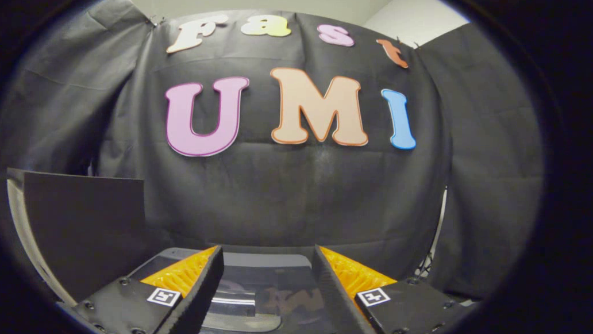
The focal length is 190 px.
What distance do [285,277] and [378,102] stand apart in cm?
71.9

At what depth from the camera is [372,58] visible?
679 millimetres

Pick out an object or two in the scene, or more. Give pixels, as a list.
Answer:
- thin pale stand pole (438,232)
- dark flat board (85,226)

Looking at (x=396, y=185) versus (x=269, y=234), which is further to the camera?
(x=396, y=185)

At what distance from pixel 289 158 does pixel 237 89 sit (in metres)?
0.30

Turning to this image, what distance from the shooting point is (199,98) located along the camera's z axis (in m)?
0.53

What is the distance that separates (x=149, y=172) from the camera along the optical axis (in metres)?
0.51

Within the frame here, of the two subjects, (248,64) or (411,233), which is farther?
(411,233)

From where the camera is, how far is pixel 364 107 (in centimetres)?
62.3

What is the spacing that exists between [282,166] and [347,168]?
210 mm

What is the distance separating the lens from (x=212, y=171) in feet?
1.74

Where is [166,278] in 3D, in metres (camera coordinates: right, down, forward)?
(-0.071, 0.072, 0.069)

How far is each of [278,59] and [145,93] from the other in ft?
1.75

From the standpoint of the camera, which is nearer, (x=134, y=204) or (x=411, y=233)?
(x=134, y=204)

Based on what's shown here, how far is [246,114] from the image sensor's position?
0.54 meters

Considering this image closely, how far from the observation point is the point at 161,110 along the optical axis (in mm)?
515

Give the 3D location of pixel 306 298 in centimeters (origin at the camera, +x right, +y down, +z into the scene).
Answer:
(2.7, 26.3, 25.4)

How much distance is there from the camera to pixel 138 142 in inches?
19.56
